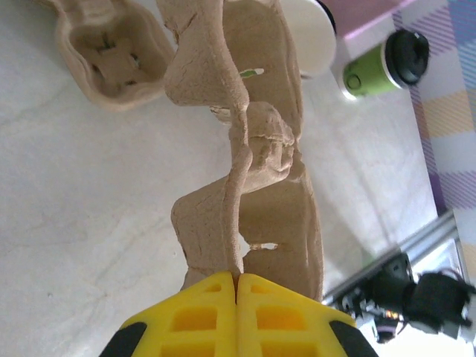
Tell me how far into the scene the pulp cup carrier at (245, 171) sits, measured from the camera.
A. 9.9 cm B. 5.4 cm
A.
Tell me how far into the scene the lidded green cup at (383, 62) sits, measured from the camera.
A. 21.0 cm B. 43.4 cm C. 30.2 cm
B.
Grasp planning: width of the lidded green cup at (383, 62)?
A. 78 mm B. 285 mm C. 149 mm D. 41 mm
A.
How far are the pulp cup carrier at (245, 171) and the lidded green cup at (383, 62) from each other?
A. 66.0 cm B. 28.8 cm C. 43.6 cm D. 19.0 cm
C.
